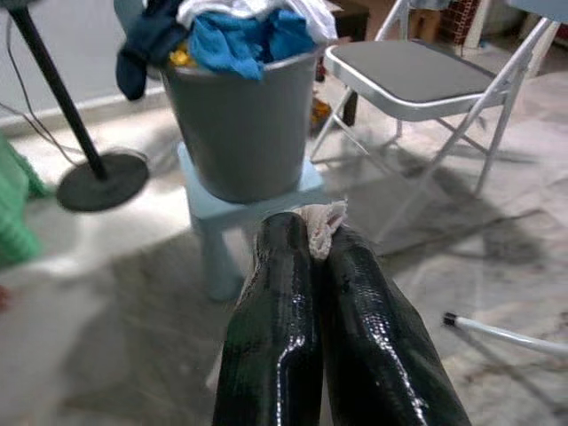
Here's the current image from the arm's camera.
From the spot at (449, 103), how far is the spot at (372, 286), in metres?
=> 0.870
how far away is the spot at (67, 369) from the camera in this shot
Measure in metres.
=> 0.857
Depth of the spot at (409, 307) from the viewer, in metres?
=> 0.065
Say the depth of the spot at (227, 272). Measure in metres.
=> 0.909
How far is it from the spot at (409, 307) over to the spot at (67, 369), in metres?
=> 1.025
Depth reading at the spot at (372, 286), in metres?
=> 0.065
